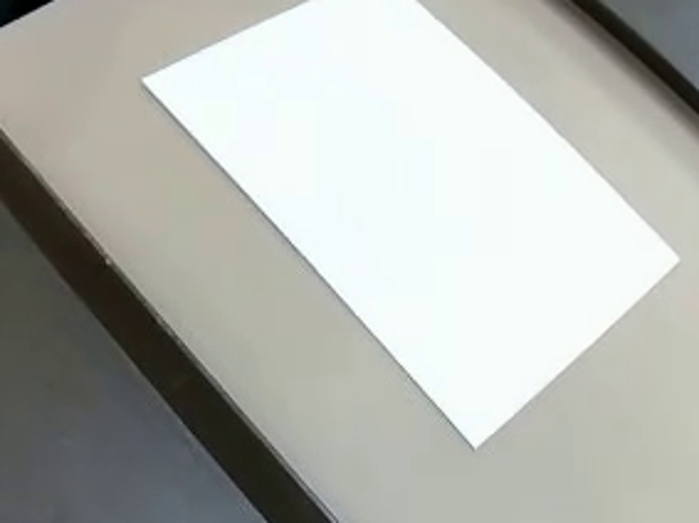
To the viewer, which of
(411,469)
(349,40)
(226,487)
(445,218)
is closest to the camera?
(226,487)

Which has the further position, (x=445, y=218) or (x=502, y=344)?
(x=445, y=218)

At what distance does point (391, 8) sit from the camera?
623mm

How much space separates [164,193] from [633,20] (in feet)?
1.36

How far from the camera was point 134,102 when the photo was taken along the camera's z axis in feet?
1.73

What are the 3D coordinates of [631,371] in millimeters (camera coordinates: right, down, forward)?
(171, 63, 519)

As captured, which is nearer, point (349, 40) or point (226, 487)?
point (226, 487)

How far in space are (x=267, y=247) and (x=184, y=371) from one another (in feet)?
0.33

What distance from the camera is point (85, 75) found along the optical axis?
53.0 centimetres

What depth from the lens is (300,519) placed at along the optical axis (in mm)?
409

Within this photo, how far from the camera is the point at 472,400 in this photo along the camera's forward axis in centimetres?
48.1

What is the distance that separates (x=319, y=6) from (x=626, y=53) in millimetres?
243

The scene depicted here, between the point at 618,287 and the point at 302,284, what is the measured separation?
8.04 inches

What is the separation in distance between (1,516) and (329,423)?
0.17 meters

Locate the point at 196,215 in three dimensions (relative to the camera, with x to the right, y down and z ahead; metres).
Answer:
(-0.086, -0.027, 0.497)

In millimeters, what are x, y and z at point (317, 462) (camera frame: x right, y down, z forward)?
(-16, 101, 442)

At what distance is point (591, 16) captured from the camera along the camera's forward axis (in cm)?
67.4

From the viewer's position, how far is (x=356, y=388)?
18.43 inches

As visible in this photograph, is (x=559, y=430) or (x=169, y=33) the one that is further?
(x=169, y=33)

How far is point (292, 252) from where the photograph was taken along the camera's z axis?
1.641ft

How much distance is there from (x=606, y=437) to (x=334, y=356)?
6.49 inches

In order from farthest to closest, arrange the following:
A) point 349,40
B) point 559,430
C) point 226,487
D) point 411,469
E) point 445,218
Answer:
point 349,40 → point 445,218 → point 559,430 → point 411,469 → point 226,487

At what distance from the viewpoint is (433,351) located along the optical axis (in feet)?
1.61
